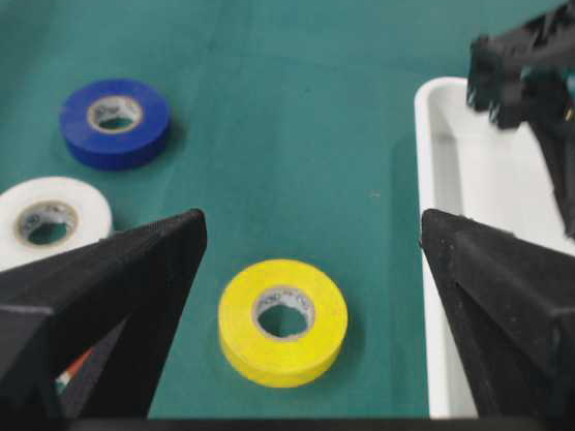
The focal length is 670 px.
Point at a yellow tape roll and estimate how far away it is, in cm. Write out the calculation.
Location: (270, 360)
Opposite edges: (282, 259), (282, 387)
Apparent size = 387 − 259 = 128 px
Actual size ≈ 7.5 cm
Depth = focal length × actual size ÷ apparent size = 670 × 7.5 ÷ 128 = 39.3 cm
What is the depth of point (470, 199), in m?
0.47
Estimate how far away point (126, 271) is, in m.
0.11
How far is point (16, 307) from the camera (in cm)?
8.9
